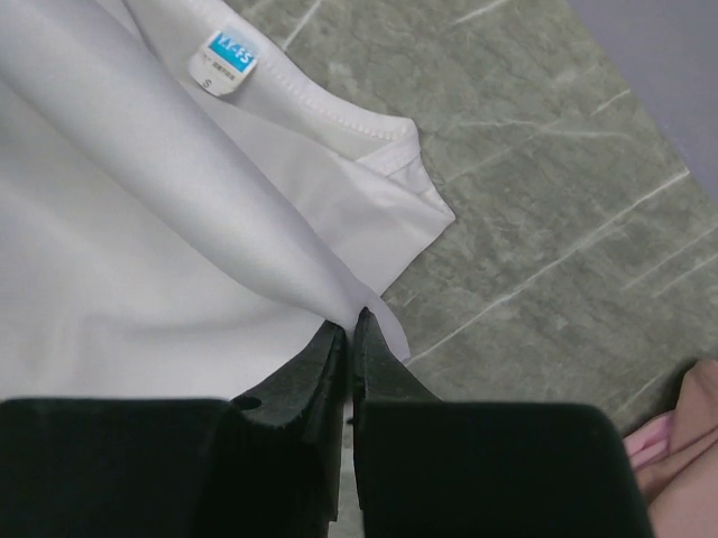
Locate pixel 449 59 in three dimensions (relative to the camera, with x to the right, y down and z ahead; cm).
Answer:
(4.4, -11.2, 23.7)

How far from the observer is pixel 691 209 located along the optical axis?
0.285 m

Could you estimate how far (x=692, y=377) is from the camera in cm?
27.7

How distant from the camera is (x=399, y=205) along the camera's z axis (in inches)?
9.17

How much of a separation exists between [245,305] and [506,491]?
19.5 centimetres

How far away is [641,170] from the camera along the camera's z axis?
0.273 m

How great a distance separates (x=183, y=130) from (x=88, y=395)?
0.150 m

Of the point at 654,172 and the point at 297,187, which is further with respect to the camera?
the point at 654,172

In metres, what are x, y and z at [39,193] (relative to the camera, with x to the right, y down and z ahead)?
(-0.147, -0.033, 0.195)

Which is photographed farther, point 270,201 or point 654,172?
point 654,172

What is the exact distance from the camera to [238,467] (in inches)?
1.47

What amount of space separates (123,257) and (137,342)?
0.042m

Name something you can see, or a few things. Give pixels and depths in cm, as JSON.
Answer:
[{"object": "white t-shirt", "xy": [167, 248], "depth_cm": 20.7}]

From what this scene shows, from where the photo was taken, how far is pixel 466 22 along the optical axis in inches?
9.35

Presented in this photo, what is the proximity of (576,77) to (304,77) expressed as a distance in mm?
159

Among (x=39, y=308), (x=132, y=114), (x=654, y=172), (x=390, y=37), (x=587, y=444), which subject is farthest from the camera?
(x=654, y=172)

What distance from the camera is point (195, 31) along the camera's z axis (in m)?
0.205

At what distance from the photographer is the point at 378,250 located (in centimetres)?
23.5
